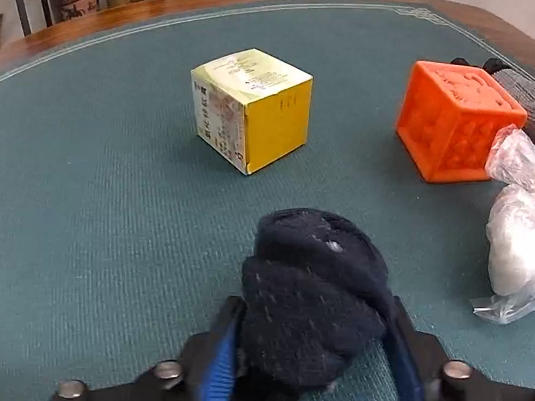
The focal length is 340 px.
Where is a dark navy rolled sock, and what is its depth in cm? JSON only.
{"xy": [314, 297], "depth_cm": 9.3}
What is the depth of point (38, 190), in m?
0.154
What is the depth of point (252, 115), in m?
0.149
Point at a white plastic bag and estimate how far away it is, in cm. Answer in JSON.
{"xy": [528, 236], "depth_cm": 12.4}
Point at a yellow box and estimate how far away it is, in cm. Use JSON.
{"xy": [253, 111], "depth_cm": 14.8}
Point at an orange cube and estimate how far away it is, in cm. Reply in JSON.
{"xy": [459, 122], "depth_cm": 15.4}
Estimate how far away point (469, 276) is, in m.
0.149
